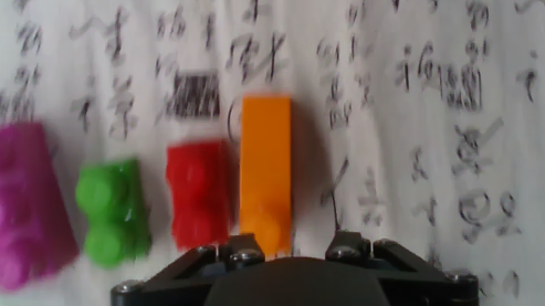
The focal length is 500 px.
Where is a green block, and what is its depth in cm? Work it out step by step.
Position in the image: (113, 212)
Opposite edges: (104, 163), (121, 262)
Span in the image = sqrt((121 - 104)^2 + (262 - 163)^2) = 100 px
Real span: about 6.1 cm
Depth = focal length * real span / span in the image = 500 * 6.1 / 100 = 30.5 cm
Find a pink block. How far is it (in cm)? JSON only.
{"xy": [11, 201], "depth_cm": 28.7}
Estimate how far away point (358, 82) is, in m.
0.350
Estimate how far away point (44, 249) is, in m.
0.295
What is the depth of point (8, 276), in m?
0.282
